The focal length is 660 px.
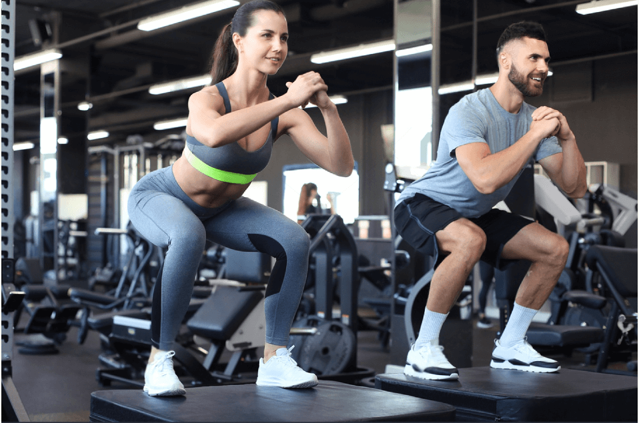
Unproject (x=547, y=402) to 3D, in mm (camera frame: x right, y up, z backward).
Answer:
(662, -556, -1929)

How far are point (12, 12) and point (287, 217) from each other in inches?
51.3

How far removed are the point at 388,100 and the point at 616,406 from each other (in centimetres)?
702

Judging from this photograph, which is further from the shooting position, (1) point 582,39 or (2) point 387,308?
(1) point 582,39

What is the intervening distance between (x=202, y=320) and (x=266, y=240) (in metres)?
1.94

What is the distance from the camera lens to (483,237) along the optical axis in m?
2.22

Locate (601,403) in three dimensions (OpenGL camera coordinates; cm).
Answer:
(87, -59, -205)

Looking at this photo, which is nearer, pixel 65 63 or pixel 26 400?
pixel 26 400

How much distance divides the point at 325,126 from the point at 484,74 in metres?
3.60

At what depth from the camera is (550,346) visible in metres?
3.63

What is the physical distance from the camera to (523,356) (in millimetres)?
2377

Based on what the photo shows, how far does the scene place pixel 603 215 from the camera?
17.5 ft

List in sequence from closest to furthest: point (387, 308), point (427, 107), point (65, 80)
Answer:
point (427, 107), point (387, 308), point (65, 80)

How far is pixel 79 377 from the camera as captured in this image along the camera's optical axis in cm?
405

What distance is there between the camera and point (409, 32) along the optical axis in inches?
160

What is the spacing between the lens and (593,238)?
475 centimetres

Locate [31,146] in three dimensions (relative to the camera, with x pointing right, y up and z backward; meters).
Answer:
(-7.21, 1.63, -16.58)

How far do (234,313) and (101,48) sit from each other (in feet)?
23.8

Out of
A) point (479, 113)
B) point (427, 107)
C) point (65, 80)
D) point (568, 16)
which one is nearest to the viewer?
point (479, 113)

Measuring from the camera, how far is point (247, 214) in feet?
6.51

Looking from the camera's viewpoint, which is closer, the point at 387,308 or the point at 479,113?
the point at 479,113

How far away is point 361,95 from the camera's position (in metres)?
8.80

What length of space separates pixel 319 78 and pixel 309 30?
7.05m
